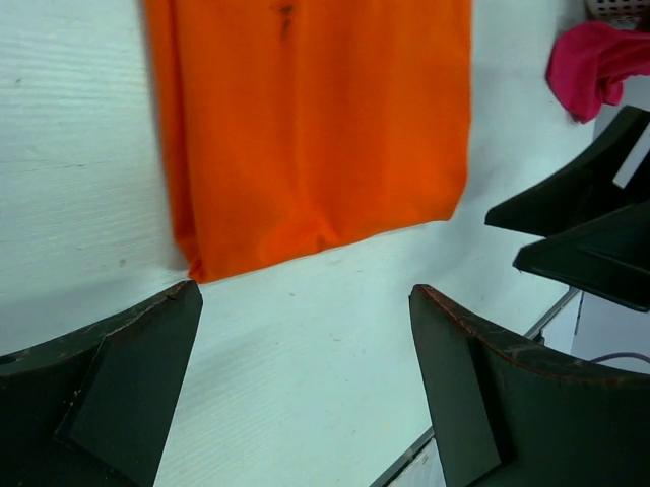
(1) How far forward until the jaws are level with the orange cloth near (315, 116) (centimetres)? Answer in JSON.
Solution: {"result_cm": 8.8}
